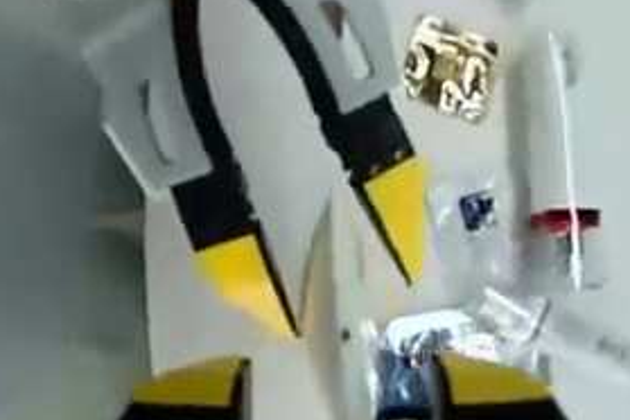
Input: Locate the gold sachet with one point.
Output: (x=452, y=68)
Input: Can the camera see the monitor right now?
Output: No
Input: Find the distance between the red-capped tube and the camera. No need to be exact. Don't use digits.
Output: Twenty-seven centimetres
